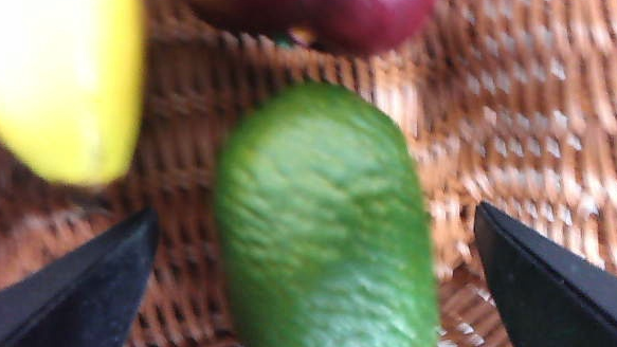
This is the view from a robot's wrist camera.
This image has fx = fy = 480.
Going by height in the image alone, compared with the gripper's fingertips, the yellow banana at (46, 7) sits higher.
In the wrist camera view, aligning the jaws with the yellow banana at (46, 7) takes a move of 5.7 cm to the left and 5.5 cm up.
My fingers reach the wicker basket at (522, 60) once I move 5.6 cm to the right, 3.5 cm up and 2.5 cm forward.
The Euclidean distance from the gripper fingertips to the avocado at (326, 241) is 2.0 cm.
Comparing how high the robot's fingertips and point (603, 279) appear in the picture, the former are higher.
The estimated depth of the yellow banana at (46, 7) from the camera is 9.9 cm.
